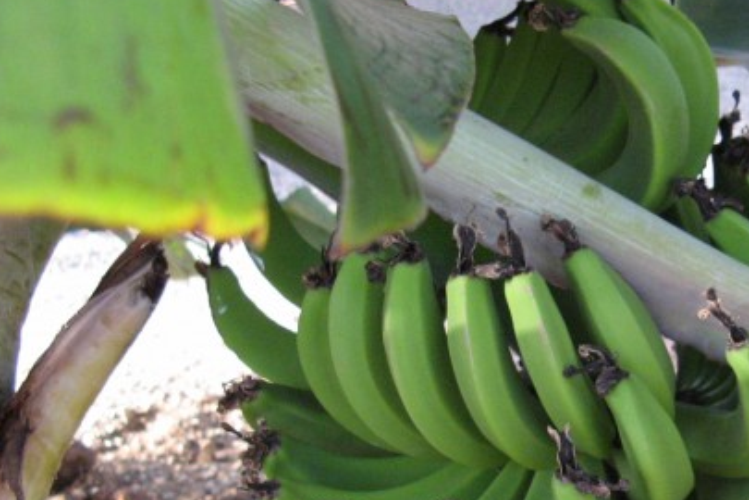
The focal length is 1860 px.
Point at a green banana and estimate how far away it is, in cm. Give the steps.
Position in the image: (491, 365)
Edge pixels: (457, 225), (526, 465)
Apparent size = sqrt((526 - 457)^2 + (465 - 225)^2) = 250 px
Physical size: about 14.7 cm
Depth = focal length * physical size / apparent size = 1860 * 14.7 / 250 = 109.4 cm
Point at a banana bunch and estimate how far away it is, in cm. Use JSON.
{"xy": [613, 415], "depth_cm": 110.7}
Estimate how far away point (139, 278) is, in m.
1.278
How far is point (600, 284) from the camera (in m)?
1.099
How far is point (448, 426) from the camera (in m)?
1.140
